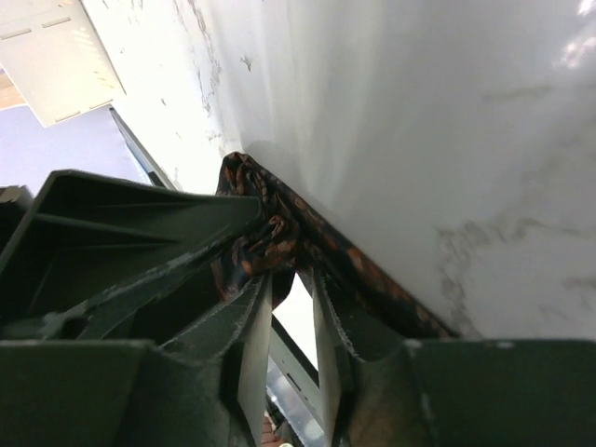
**Question:** Distance of the spot at (x=440, y=219) relative to the spot at (x=83, y=308) in cm? Digits only.
**Answer:** 10

**Question:** What's the z-distance of the spot at (x=239, y=218) from the camera in cm? Digits only.
**Answer:** 14

**Question:** Does the spot at (x=194, y=194) sit beyond the 28 centimetres mark from the camera?
**Answer:** nope

